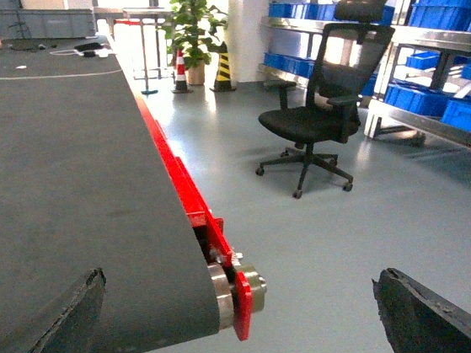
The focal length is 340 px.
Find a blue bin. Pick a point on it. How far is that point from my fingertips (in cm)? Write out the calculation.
Where the fingertips would meet: at (237, 277), depth ~ 10.1 cm
Blue bin: at (457, 114), depth ~ 220.5 cm
Ahead = object depth - fingertip depth = 220.5 - 10.1 = 210.4 cm
Right of the fingertips ~ 163.1 cm
Down from the fingertips ~ -58.9 cm
Total distance = sqrt(ahead**2 + right**2 + down**2) = sqrt(210.4**2 + 163.1**2 + (-58.9)**2) = 272.7 cm
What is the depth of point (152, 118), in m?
0.949
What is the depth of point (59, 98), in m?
1.134
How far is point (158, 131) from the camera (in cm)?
86.7
